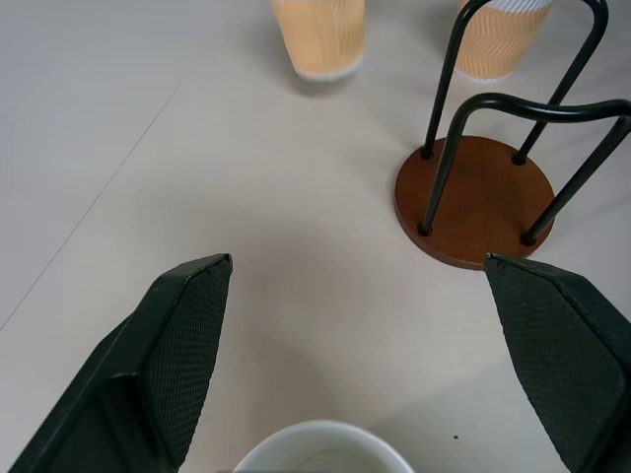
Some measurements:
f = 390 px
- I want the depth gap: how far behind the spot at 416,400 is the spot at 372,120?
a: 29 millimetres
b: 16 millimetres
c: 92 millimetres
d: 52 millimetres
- c
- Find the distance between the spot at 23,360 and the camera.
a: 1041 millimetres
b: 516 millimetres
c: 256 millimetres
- c
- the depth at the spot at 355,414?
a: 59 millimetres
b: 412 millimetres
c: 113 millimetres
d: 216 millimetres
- d
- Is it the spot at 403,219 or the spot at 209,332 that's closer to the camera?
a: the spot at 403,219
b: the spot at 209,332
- b
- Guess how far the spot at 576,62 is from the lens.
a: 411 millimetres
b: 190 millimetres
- b
